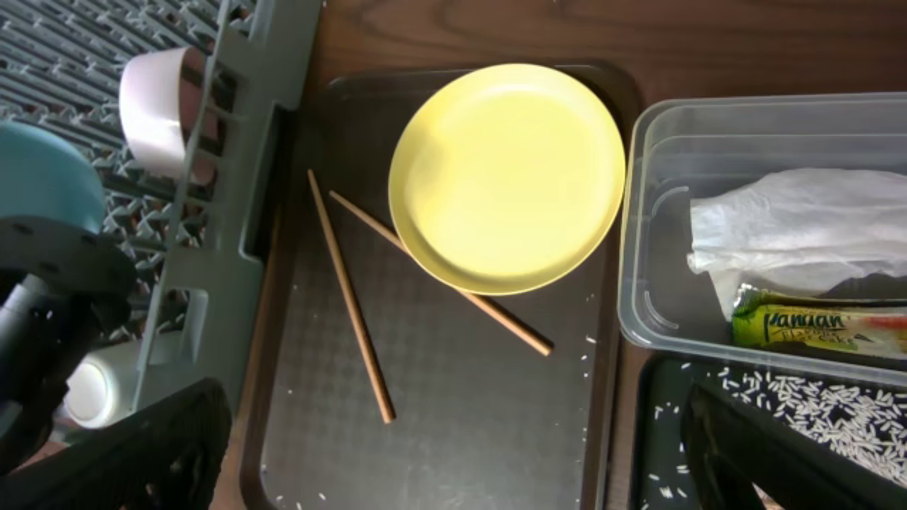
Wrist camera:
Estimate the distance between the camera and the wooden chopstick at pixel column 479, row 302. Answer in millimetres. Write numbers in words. three hundred sixty millimetres
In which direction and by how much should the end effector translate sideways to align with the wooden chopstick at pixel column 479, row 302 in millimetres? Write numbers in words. twenty-two millimetres to the right
